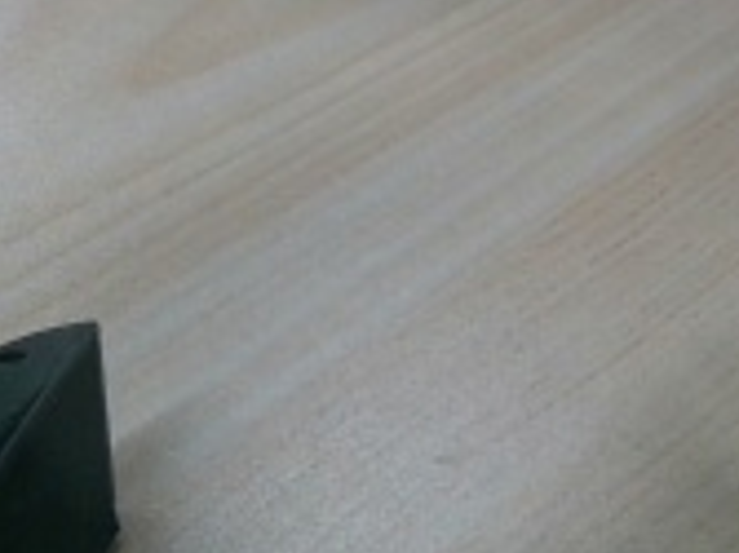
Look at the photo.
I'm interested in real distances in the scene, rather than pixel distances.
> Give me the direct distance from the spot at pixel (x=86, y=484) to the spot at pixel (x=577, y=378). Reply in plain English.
distance from the spot at pixel (x=86, y=484) to the spot at pixel (x=577, y=378) is roughly 2.3 inches
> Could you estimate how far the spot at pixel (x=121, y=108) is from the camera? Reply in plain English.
Seen from the camera, the spot at pixel (x=121, y=108) lies at a depth of 5.3 inches.
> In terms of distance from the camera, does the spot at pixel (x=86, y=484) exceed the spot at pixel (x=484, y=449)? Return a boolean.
False
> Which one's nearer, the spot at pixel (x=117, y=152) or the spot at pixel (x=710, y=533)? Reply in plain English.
Of the spot at pixel (x=117, y=152) and the spot at pixel (x=710, y=533), the shallower in depth is the spot at pixel (x=710, y=533).
